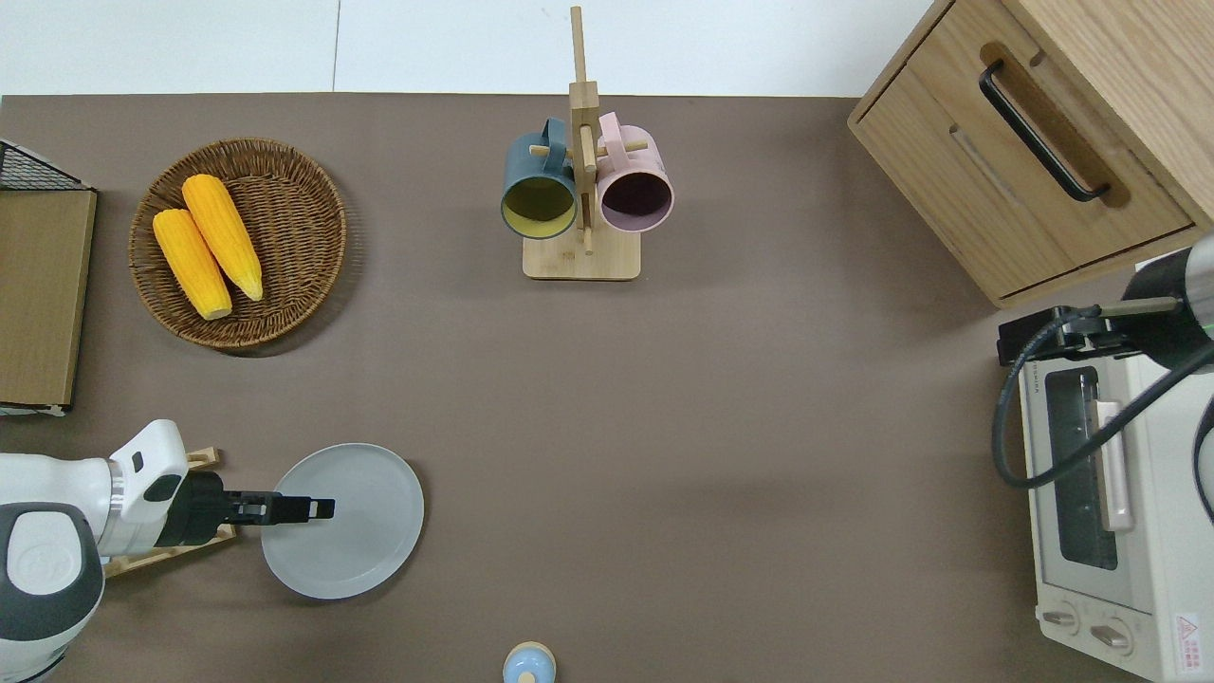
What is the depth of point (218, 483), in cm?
66.0
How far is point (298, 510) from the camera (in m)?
0.704
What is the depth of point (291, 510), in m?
0.685
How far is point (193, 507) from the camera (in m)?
0.630
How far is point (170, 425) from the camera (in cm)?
61.5
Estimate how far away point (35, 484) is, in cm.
53.3
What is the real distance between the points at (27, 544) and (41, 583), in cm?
3.2
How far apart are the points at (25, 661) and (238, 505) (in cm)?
20.4
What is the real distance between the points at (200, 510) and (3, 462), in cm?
15.5
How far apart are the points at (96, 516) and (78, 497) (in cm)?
2.1
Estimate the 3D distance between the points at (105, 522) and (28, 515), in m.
0.067
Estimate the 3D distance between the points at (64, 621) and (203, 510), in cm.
15.7
